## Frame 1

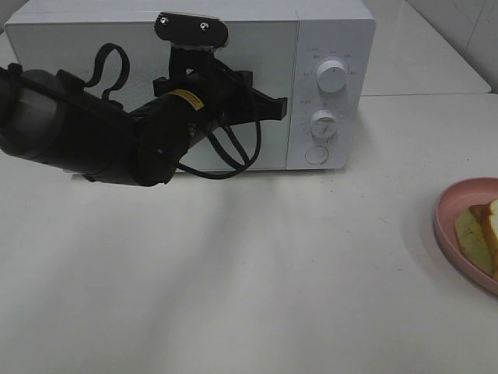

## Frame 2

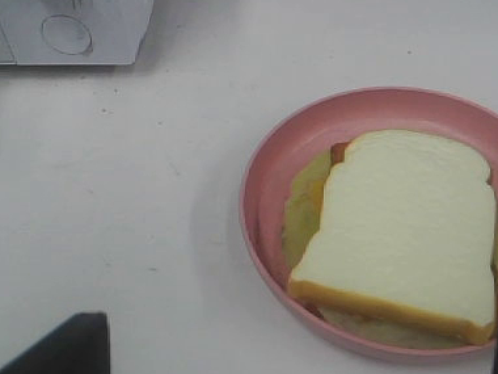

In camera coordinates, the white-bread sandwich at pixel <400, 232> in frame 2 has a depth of 36.9 cm.
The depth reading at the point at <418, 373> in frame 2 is 36.7 cm.
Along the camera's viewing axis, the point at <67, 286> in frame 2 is 42.2 cm out.
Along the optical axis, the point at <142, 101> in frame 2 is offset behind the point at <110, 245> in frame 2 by 8.6 cm.
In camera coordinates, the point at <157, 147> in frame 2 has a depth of 49.3 cm.
